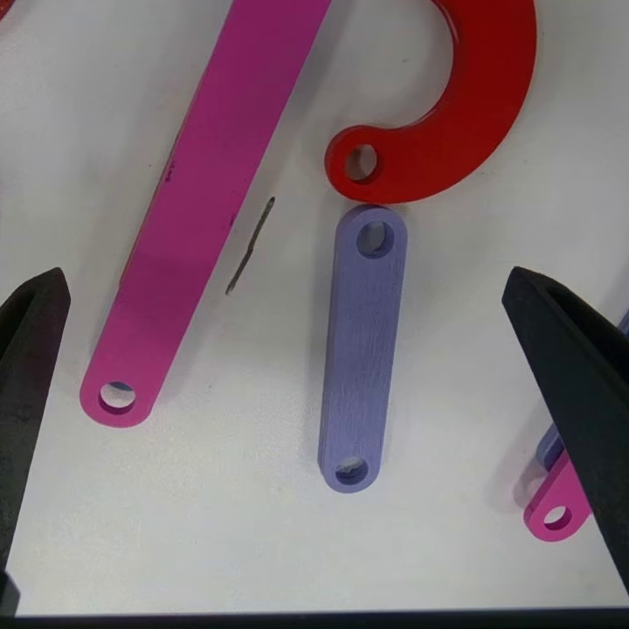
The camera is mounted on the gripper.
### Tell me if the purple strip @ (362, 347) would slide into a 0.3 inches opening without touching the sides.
No

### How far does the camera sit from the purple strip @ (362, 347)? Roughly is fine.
6 inches

